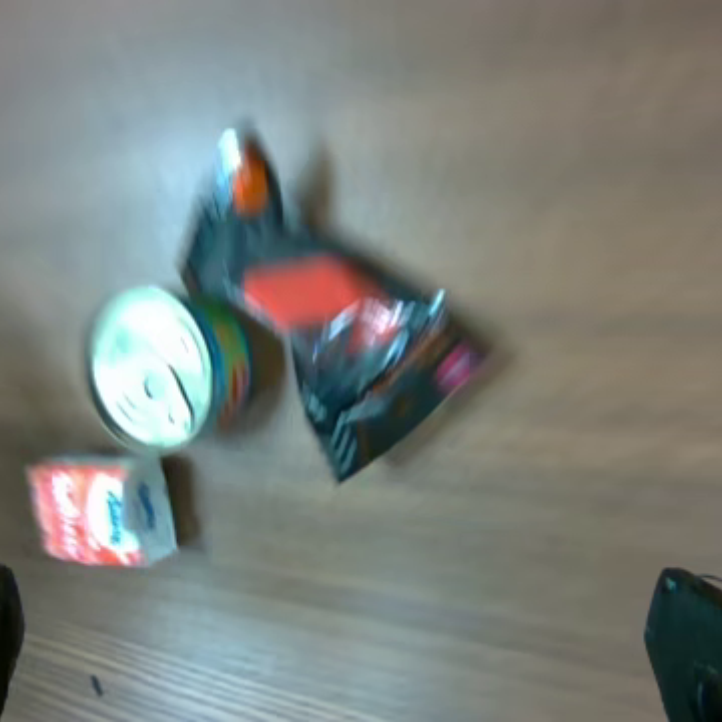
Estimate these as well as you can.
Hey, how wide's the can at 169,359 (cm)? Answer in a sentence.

Side to side, the width of the can at 169,359 is about 7.7 centimetres.

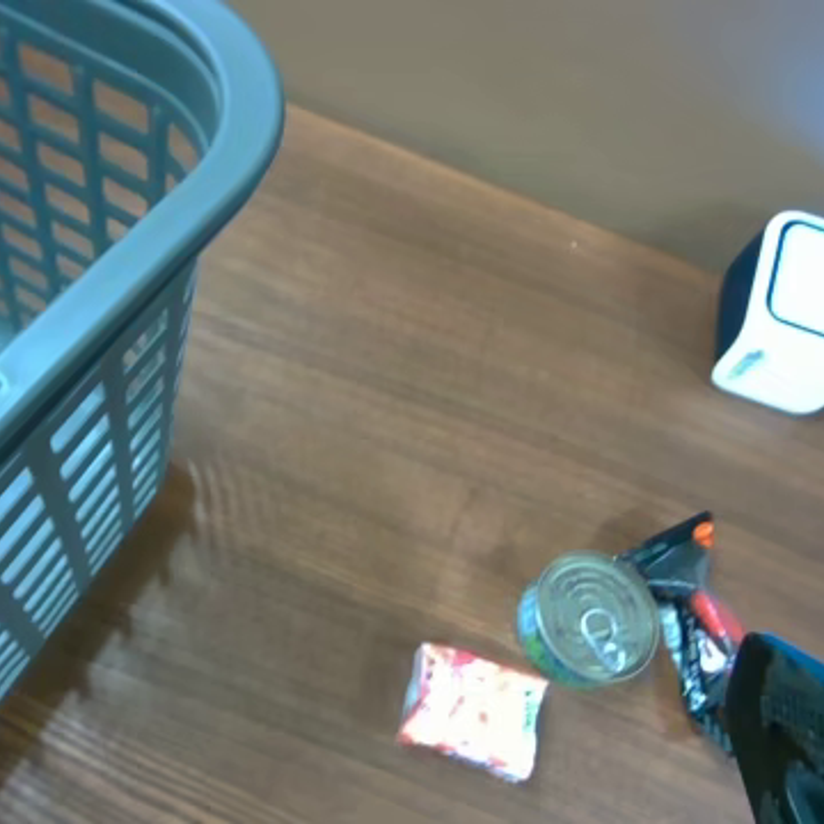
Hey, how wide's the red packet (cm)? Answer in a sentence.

Side to side, the width of the red packet is about 6.9 centimetres.

